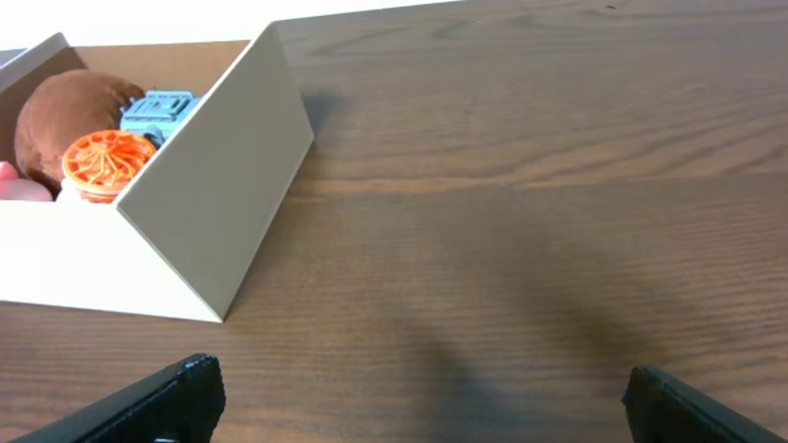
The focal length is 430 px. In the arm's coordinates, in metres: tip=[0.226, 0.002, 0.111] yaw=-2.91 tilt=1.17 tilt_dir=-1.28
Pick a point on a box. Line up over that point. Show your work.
Box: pixel (199, 211)
Spot straight below the gripper: below the image
Error right in the image ≈ -0.132 m
Error up in the image ≈ 0.131 m
Image right, in the arm's axes = (cos(yaw), sin(yaw)) = (cos(-2.91), sin(-2.91)) = (-0.973, -0.230)
Image up, in the arm's axes = (-sin(yaw), cos(yaw)) = (0.230, -0.973)
Move = error right × image right + error up × image up = -0.132 × (-0.973, -0.230) + 0.131 × (0.230, -0.973) = (0.159, -0.097) m
Goal = tip + move = (0.226, 0.002) + (0.159, -0.097) = (0.385, -0.095) m
Distance to move = √(0.159² + (-0.097)²) = 0.186 m
Lined up to begin with (within 0.02 m)? 0.186 ≥ 0.02, so no
